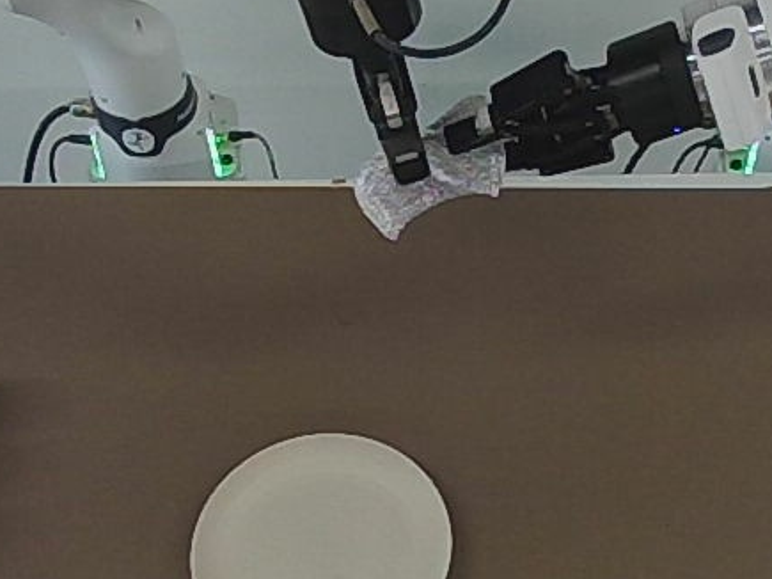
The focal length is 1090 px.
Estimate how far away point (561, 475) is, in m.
1.024
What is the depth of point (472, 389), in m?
1.078
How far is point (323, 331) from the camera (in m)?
1.121
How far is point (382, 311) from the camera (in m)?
1.137
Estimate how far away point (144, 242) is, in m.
1.188
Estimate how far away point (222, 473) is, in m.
1.011
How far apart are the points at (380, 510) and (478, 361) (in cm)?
19.9
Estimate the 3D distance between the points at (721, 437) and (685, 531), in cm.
11.3
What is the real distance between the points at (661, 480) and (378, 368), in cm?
30.1
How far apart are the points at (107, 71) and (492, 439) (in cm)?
60.9
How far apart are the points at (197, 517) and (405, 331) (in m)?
0.287
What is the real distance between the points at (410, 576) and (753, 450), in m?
0.351
